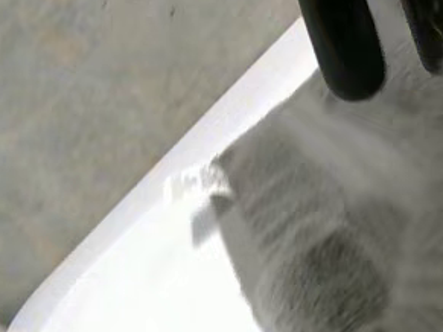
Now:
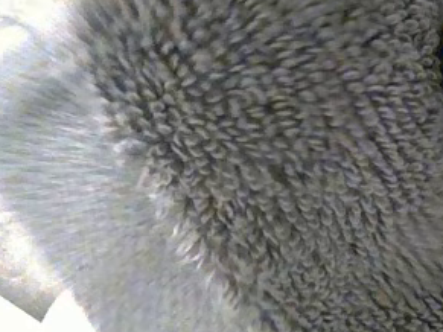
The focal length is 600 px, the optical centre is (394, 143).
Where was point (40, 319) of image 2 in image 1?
[6, 327]
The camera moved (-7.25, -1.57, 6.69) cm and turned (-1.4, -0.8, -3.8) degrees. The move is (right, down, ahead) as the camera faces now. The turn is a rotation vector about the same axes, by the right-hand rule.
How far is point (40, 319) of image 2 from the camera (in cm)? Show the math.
Match in image 1: (6, 327)
Lens distortion: too large to triangulate
Depth by eye ≈ 55.3 cm
